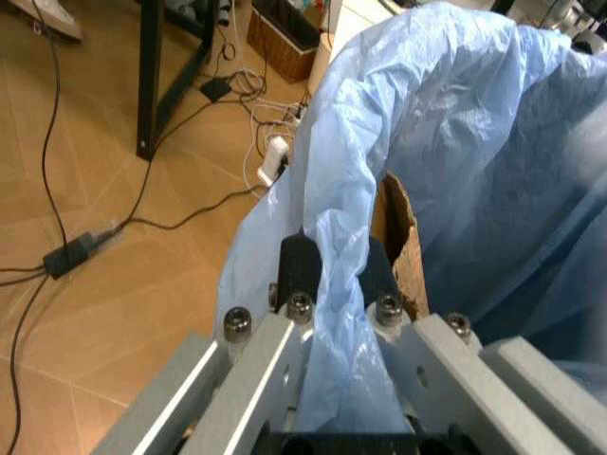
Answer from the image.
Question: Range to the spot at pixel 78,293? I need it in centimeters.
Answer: 87.3 centimeters

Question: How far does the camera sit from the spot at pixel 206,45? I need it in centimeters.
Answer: 162.8 centimeters

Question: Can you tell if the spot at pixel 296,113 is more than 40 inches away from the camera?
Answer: yes

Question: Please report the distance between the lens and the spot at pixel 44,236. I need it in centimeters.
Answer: 91.0 centimeters

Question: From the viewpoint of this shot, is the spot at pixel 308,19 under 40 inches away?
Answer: no

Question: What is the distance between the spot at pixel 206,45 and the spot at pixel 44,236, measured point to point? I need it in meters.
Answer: 1.071 meters

